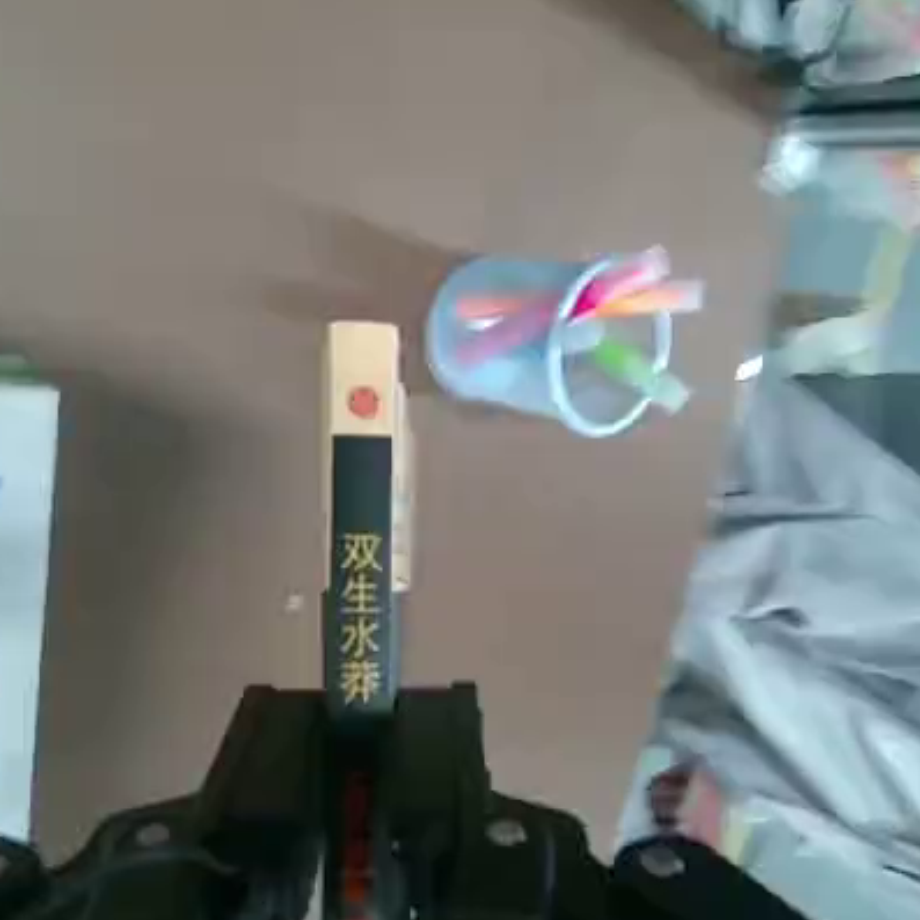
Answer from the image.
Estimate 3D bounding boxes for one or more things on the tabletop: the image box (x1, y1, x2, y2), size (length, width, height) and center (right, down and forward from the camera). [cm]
1. clear plastic cup: [426, 248, 672, 438], [9.1, 8.6, 10.4], [4.4, -6.8, 48.8] cm

